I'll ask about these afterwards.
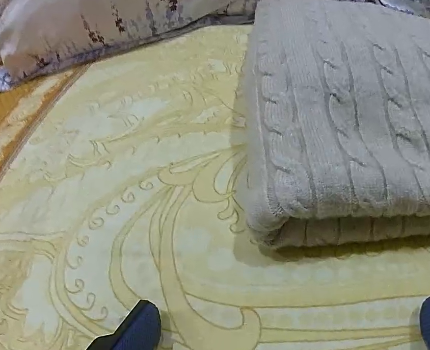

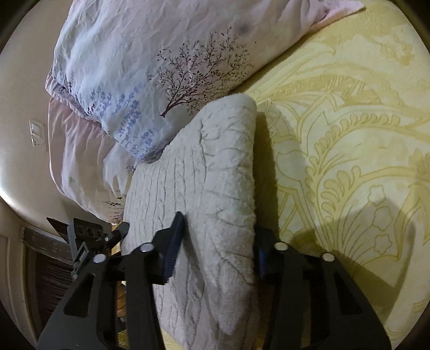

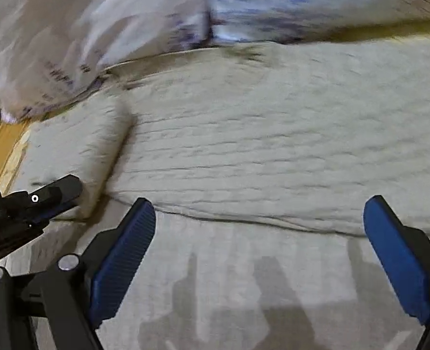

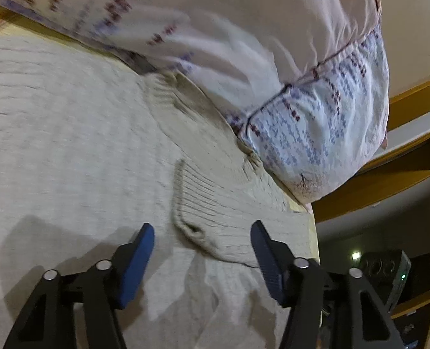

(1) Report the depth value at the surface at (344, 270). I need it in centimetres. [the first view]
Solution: roughly 10.8 cm
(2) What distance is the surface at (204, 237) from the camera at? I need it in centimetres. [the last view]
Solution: roughly 17.1 cm
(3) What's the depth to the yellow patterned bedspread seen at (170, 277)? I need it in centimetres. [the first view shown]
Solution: roughly 12.2 cm
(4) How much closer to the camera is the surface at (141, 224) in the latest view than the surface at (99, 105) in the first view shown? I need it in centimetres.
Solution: 12.6 cm
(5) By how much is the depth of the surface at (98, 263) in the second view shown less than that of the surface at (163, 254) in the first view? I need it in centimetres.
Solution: 7.0 cm
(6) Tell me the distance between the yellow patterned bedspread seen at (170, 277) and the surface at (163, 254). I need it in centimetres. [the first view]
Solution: roughly 1.2 cm
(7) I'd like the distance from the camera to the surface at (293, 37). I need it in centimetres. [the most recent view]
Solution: roughly 17.2 cm
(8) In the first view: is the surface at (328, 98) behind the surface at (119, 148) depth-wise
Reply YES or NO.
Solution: NO
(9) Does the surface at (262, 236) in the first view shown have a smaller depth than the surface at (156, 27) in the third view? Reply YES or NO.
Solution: YES
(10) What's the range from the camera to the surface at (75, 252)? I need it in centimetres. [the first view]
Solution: roughly 14.0 cm
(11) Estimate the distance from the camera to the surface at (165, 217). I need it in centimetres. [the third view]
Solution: roughly 21.8 cm
